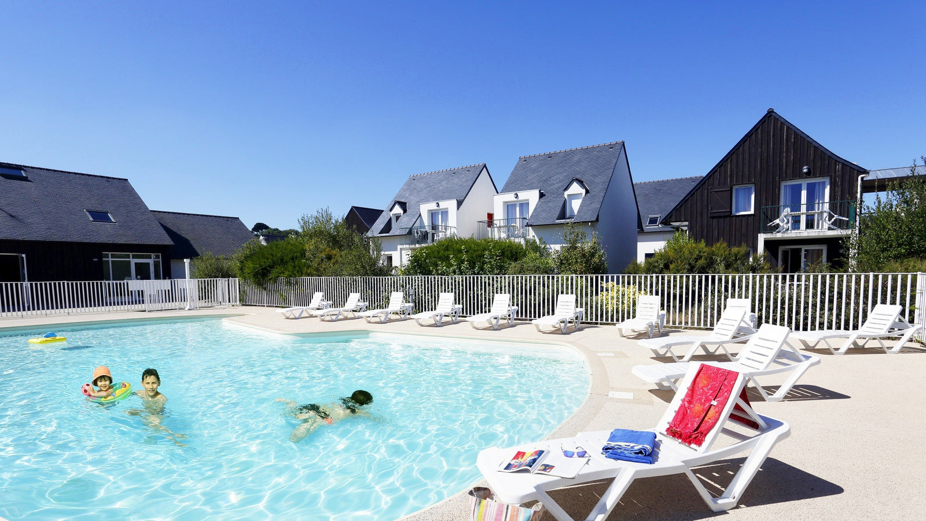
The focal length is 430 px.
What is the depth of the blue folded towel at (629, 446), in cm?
285.0
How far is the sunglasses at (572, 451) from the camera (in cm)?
285.7
